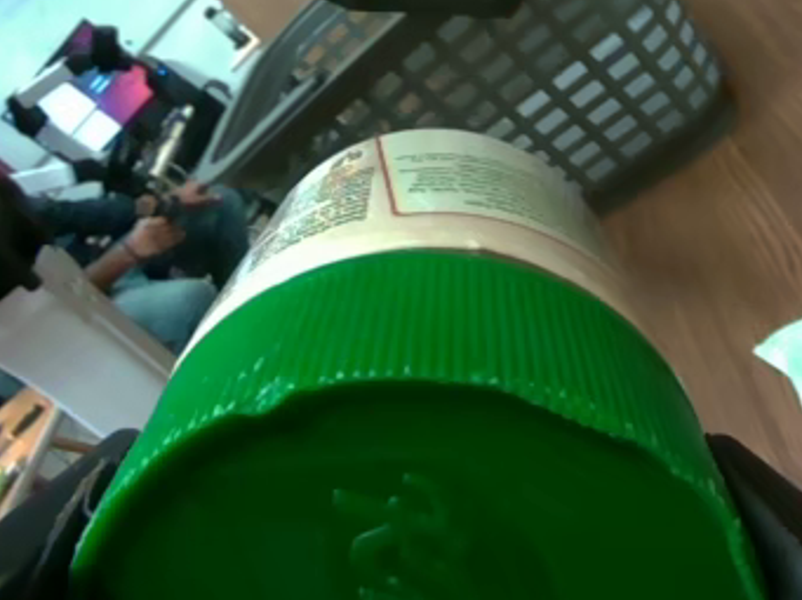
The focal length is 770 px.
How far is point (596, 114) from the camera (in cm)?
61.1
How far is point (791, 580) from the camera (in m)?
0.067
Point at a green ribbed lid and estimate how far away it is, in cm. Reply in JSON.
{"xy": [419, 455], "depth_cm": 6.9}
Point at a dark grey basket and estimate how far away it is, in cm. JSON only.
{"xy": [582, 78], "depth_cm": 58.8}
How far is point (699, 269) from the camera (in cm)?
56.7
